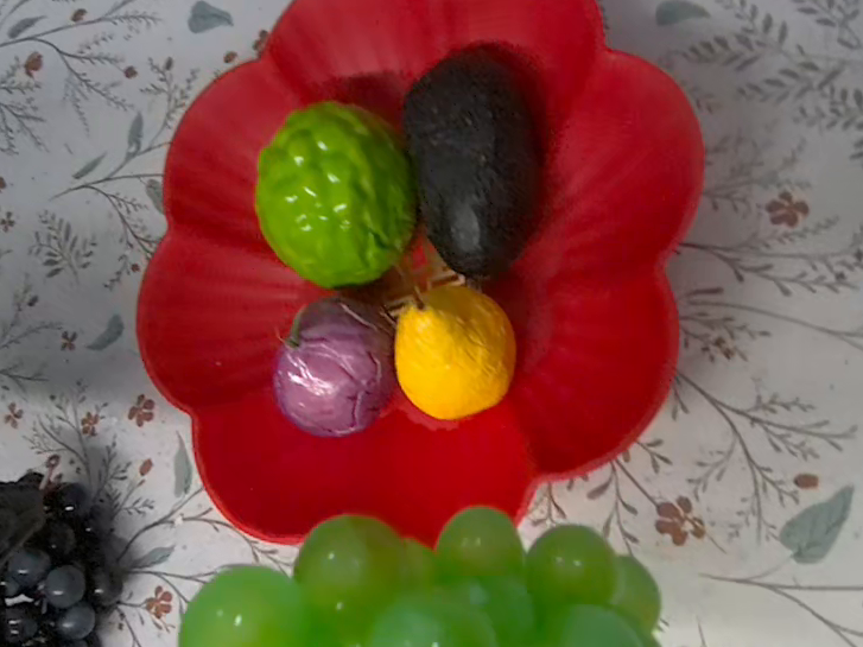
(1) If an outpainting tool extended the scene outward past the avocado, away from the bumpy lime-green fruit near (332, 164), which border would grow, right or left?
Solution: right
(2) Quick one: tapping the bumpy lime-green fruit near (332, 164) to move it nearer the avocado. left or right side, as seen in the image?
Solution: left
